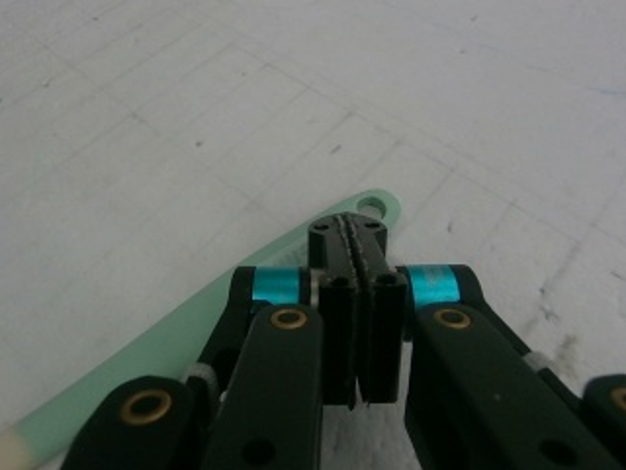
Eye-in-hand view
Distance from camera: which is greater, point (57, 163) or the spatula at (178, 331)?
That would be point (57, 163).

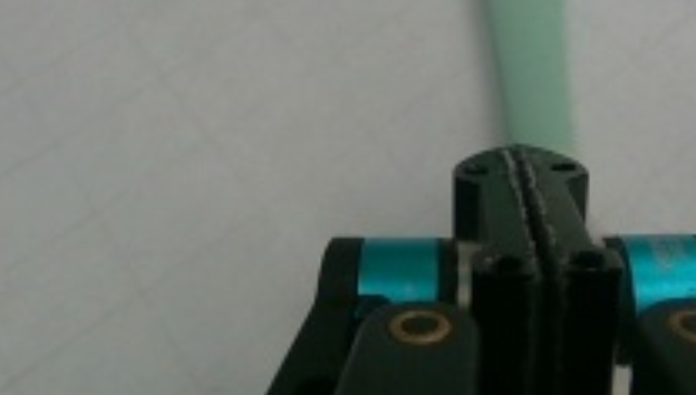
Distance from camera: which is greater, point (212, 215) or point (573, 272)?
That would be point (212, 215).

